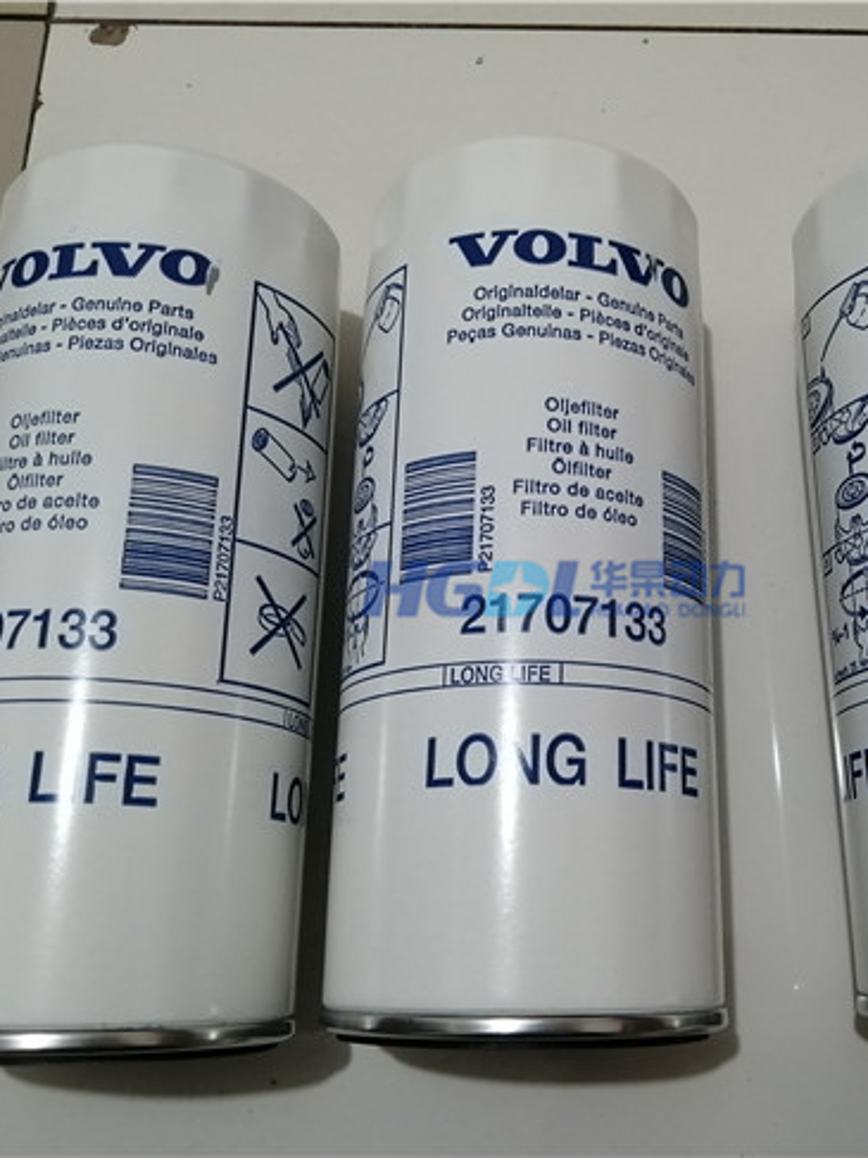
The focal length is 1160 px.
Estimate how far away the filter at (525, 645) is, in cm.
36.6
